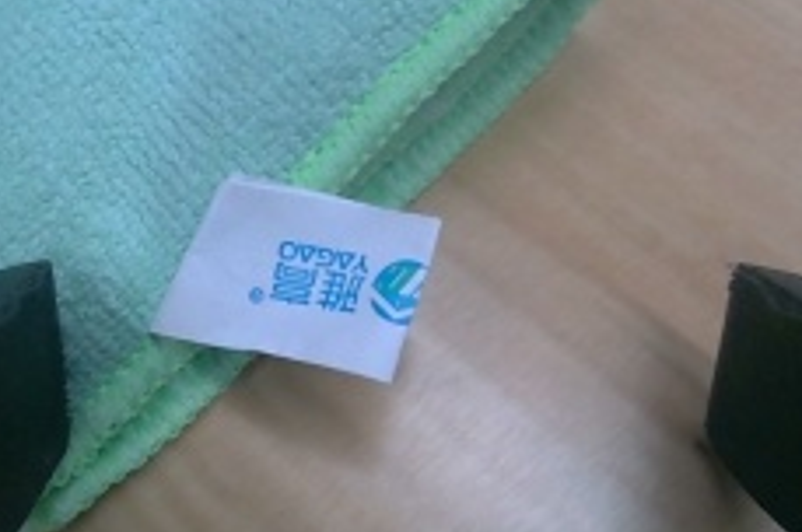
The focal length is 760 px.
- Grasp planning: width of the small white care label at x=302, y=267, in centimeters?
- about 1.9 centimeters
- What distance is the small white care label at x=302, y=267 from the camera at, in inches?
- about 3.5 inches
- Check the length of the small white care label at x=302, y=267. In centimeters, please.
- about 2.8 centimeters
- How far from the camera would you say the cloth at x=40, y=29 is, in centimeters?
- about 10.4 centimeters
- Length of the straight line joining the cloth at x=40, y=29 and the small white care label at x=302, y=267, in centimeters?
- about 5.2 centimeters
